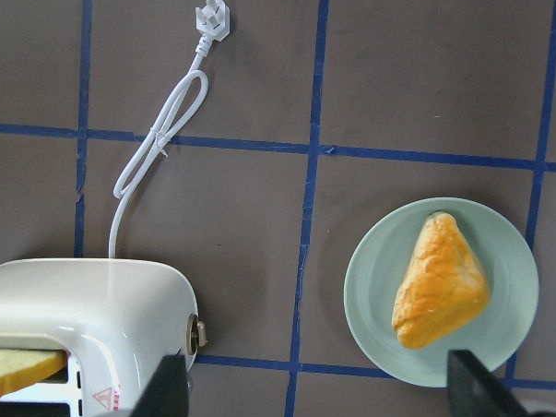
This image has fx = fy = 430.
### Tell me how far into the scene the spot at (x=19, y=114) sits, measured from the camera.
around 45.8cm

### Tell me how far into the scene the spot at (x=222, y=241) sits, measured from the camera.
around 46.5cm

### Tell me how far into the scene the spot at (x=347, y=101) sits, measured from the camera.
around 44.4cm

